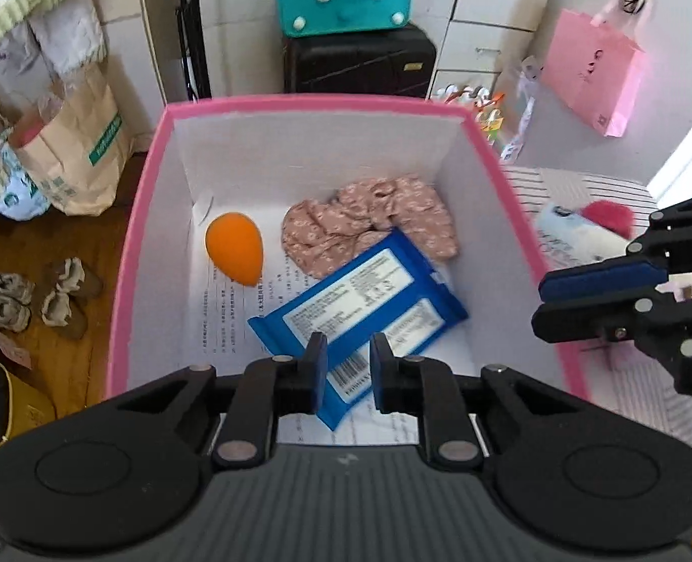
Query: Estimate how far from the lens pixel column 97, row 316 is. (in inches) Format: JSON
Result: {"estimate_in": 34.9}
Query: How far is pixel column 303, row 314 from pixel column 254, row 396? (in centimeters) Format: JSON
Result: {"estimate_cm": 14.7}
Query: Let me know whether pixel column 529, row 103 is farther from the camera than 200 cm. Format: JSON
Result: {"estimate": false}
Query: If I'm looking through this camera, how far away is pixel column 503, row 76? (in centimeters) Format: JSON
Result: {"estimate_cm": 105.9}
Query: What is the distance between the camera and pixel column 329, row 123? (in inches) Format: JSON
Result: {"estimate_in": 9.0}
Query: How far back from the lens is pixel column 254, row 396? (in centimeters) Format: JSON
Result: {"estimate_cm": 8.6}
